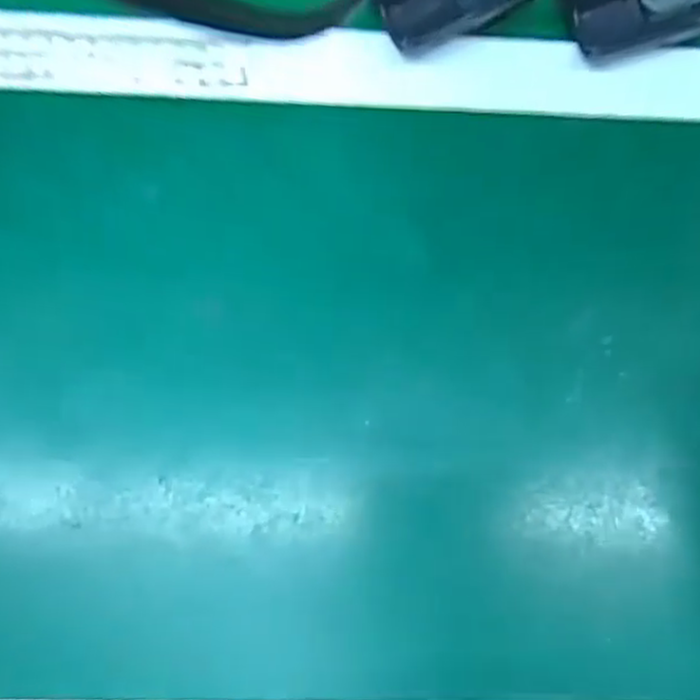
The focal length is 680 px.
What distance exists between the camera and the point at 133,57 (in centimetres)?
37.8

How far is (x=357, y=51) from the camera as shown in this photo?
37.3 centimetres

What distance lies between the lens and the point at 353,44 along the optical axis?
37.3 cm

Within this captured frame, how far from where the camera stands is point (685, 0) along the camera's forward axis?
0.37m

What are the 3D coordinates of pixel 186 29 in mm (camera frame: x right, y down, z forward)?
(-81, -160, 383)

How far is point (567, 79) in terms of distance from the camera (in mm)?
369

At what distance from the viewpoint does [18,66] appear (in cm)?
38.0

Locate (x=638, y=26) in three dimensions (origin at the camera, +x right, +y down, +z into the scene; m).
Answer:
(0.154, -0.167, 0.371)

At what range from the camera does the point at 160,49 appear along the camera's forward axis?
38.0 centimetres

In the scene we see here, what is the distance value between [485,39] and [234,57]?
0.13 m

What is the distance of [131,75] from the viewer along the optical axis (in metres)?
0.38

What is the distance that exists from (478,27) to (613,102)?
8.0 centimetres

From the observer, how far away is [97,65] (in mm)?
378

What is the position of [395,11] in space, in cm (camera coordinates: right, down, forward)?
(2.6, -17.0, 37.5)
